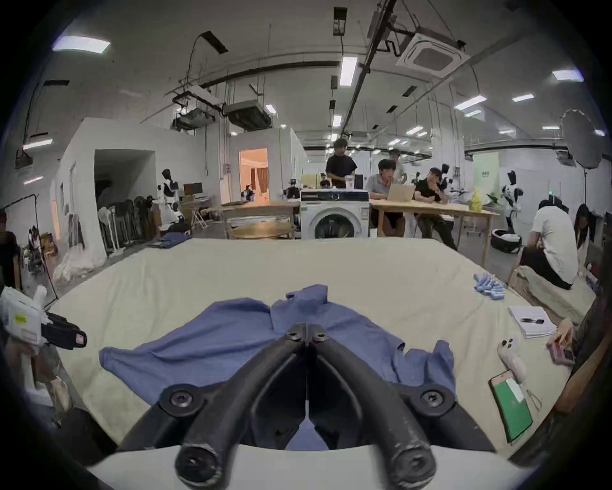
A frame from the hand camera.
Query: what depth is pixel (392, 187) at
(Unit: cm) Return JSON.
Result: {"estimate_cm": 166.3}
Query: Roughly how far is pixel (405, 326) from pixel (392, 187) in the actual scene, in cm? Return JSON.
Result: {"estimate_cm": 165.3}
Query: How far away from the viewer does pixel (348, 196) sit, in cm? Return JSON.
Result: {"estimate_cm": 143.2}
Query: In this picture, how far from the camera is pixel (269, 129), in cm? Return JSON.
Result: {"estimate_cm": 552.5}
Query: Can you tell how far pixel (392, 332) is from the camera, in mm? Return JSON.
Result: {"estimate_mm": 351}
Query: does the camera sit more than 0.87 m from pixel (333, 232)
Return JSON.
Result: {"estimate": true}
